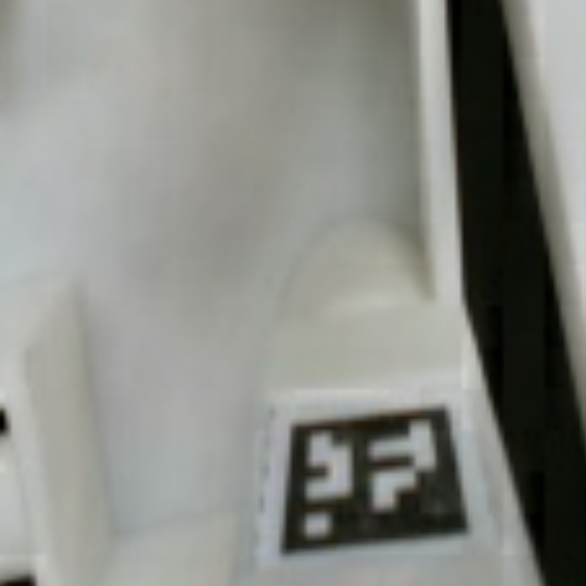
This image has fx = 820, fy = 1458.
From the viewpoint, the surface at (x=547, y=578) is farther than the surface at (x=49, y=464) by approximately 23 millimetres.
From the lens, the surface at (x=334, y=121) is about 148 millimetres away.
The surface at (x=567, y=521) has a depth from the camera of 159 millimetres.
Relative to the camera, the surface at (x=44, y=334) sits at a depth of 141 millimetres.
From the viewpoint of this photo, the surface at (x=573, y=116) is 119 millimetres away.
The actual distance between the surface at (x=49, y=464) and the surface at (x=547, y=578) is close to 95 millimetres.
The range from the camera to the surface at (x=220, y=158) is 150 millimetres.
